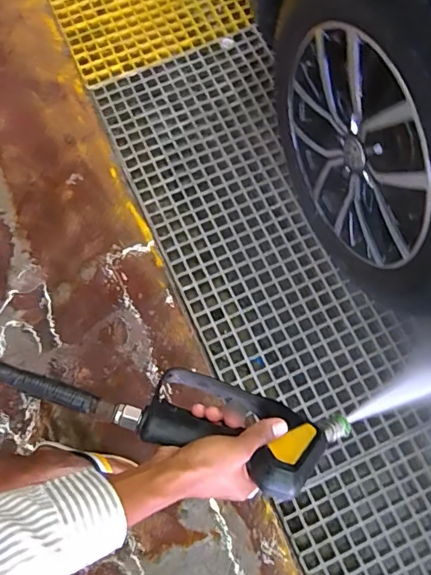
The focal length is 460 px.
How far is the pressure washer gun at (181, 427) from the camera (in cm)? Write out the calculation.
Endpoints: (124, 406), (315, 465)
Physical size ≈ 21.7 cm
Apparent size = √((315 - 124)² + (465 - 406)²) = 200 px
Depth = focal length · physical size / apparent size = 460 · 21.7 / 200 = 49.9 cm
